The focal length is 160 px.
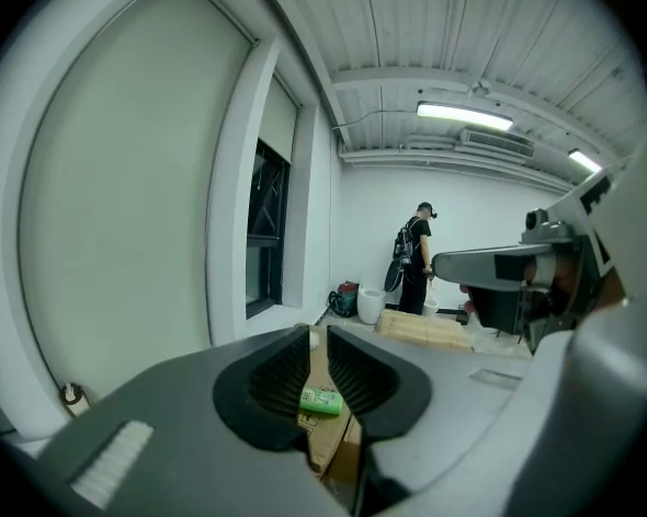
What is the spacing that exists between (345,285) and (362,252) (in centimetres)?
63.6

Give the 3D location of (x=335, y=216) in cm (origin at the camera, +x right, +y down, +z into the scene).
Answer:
(17.7, -65.0, 249.0)

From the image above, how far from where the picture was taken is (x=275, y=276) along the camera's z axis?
1.63 meters

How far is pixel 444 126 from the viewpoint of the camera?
176.5cm

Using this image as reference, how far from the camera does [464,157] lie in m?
1.89

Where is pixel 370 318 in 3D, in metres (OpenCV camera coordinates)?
(0.669, 0.867, 2.288)

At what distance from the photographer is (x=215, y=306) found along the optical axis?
2.507 feet

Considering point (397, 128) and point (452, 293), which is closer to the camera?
point (397, 128)

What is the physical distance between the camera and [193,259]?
0.67 metres

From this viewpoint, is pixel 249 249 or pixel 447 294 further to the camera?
pixel 447 294

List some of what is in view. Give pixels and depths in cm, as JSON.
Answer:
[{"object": "person", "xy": [415, 261], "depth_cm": 192.1}, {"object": "green bottle", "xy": [320, 401], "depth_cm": 46.7}]

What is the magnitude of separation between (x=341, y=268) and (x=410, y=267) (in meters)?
1.23

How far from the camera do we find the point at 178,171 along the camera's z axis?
20.68 inches

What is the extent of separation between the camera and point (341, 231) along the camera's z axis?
288.3 centimetres

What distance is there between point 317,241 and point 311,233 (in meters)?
0.20

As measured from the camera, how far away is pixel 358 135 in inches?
94.22

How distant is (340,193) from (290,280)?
190.5 centimetres

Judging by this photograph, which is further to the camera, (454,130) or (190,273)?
(454,130)
